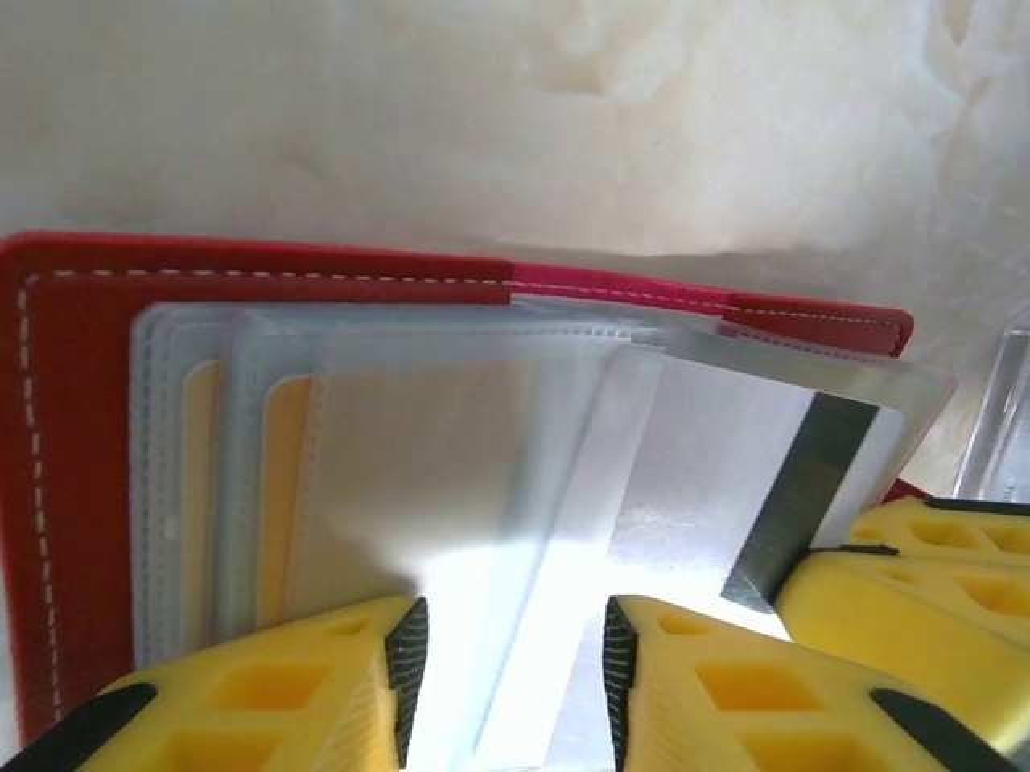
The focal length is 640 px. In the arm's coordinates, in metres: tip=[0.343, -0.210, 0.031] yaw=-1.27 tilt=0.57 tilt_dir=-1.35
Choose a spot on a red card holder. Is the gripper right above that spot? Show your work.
Red card holder: pixel (73, 290)
Spot straight below the gripper: (488, 595)
Error right in the image ≈ -0.040 m
Error up in the image ≈ 0.055 m
Image right, in the arm's axes = (cos(yaw), sin(yaw)) = (cos(-1.27), sin(-1.27)) = (0.296, -0.955)
Image up, in the arm's axes = (-sin(yaw), cos(yaw)) = (0.955, 0.296)
Move = error right × image right + error up × image up = -0.040 × (0.296, -0.955) + 0.055 × (0.955, 0.296) = (0.041, 0.054) m
New position = tip + move = (0.343, -0.210) + (0.041, 0.054) = (0.384, -0.156) m
Distance to move = √(0.041² + 0.054²) = 0.068 m
Lined up (within 0.02 m)? 0.068 ≥ 0.02, so no
